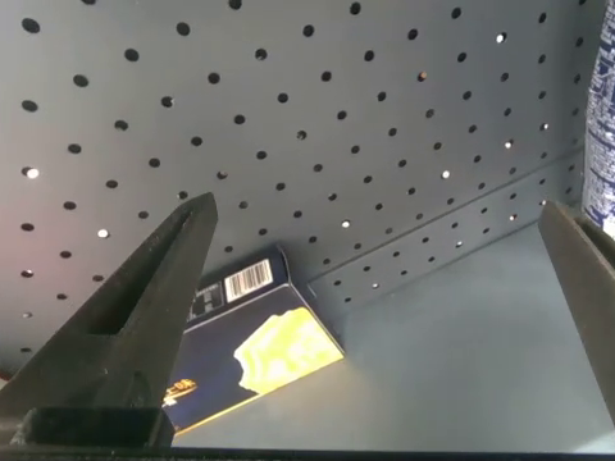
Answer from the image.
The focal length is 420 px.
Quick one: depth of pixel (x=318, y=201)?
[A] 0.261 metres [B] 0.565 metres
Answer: A
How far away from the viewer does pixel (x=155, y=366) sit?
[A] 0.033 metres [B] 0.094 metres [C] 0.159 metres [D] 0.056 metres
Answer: B
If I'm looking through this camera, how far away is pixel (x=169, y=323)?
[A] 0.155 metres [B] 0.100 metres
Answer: B
